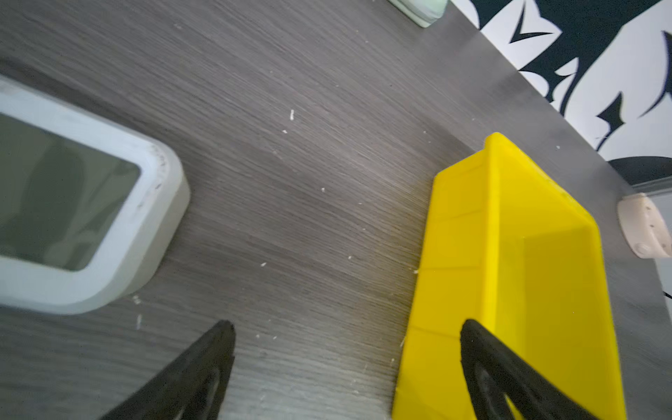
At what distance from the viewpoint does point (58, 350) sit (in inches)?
4.34

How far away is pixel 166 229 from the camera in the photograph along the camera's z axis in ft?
0.399

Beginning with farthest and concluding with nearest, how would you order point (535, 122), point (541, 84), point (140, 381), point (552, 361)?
point (541, 84)
point (535, 122)
point (552, 361)
point (140, 381)

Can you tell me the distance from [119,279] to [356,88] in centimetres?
23.2

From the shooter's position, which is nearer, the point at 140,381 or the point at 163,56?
the point at 140,381

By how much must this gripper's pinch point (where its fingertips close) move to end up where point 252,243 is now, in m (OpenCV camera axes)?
(-0.058, -0.027, 0.065)

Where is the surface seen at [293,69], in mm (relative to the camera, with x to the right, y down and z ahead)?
(-40, -116, 213)

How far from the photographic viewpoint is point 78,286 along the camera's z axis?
0.089 meters

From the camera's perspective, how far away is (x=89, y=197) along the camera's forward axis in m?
0.097

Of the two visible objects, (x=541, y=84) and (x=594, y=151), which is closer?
(x=541, y=84)

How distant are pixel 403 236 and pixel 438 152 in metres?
0.119

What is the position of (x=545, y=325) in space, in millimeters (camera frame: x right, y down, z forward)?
(223, 120, 251)

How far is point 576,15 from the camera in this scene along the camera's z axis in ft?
1.334

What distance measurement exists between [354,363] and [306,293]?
6.0 centimetres

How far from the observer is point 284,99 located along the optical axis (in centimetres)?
20.1

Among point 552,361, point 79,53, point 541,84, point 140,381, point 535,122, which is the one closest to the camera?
point 140,381

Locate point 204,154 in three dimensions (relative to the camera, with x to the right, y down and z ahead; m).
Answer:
(-0.091, -0.033, 0.161)

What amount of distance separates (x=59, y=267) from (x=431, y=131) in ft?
1.018

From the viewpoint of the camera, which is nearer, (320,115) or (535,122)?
(320,115)

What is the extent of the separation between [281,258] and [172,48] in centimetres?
16.2

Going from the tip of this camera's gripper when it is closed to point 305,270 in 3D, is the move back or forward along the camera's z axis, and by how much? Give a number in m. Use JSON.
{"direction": "forward", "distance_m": 0.077}

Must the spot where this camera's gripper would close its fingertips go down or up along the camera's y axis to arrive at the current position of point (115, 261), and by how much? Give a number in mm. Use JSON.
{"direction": "up", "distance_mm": 29}

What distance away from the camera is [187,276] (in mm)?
139

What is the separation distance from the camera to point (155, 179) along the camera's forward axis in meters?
0.106

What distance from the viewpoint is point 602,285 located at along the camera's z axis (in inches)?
9.02

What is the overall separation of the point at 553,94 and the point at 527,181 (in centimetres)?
44.9

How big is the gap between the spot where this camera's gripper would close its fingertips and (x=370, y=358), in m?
0.103
